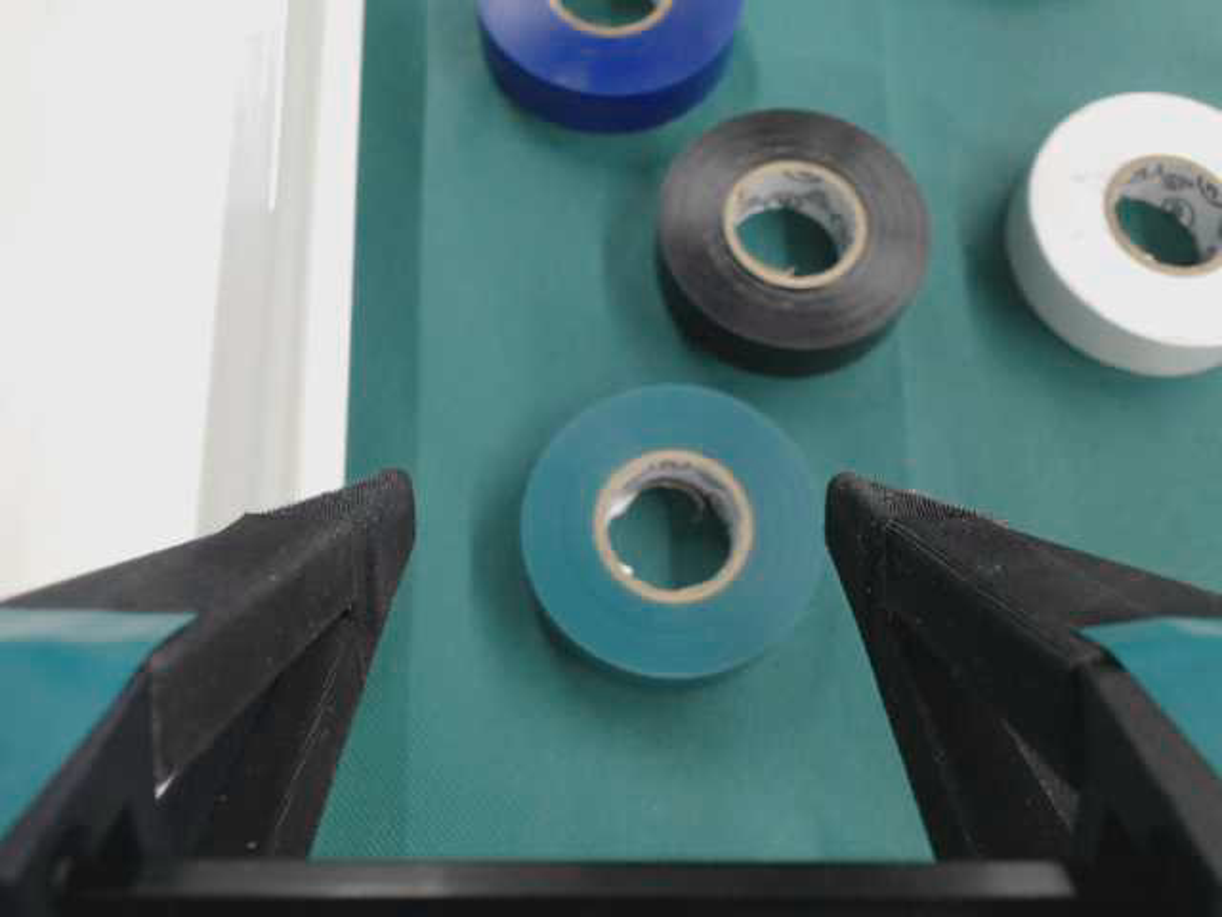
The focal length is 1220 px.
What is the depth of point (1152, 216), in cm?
33.6
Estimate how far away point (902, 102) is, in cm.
34.7
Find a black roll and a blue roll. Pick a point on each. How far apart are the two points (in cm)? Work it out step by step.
Black roll: pixel (766, 319), depth ≈ 30.3 cm
Blue roll: pixel (583, 75), depth ≈ 32.5 cm
Difference across the image ≈ 8.2 cm
Depth difference = 32.5 - 30.3 = 2.2 cm
Total distance = sqrt(difference across the image^2 + depth difference^2) = sqrt(8.2^2 + 2.2^2) = 8.5 cm
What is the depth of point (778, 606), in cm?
27.9
